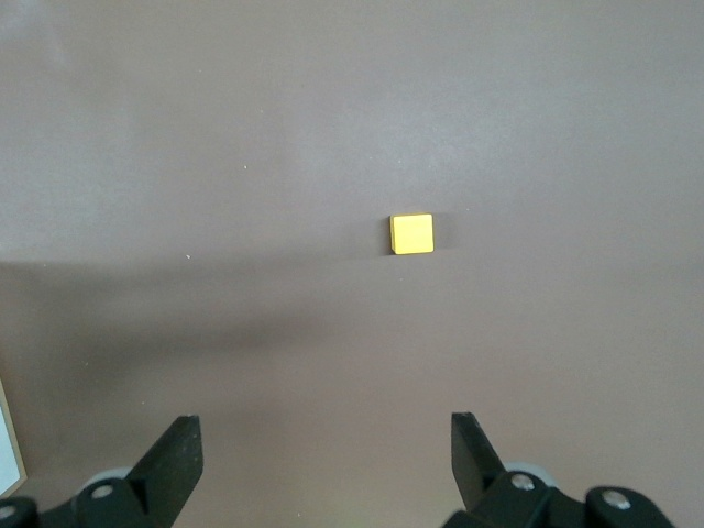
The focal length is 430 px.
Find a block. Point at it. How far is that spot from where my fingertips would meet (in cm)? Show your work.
Where the fingertips would meet: pixel (326, 420), depth ≈ 16.4 cm
Block: pixel (413, 233), depth ≈ 55.7 cm
Ahead = object depth − fingertip depth = 55.7 − 16.4 = 39.3 cm
Right of the fingertips ≈ 8.7 cm
Down from the fingertips ≈ -10.1 cm
Straight-line distance = √(ahead² + right² + down²) = √(39.3² + 8.7² + (-10.1)²) = 41.5 cm
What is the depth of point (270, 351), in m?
0.632
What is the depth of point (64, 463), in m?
0.664
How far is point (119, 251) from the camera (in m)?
0.606
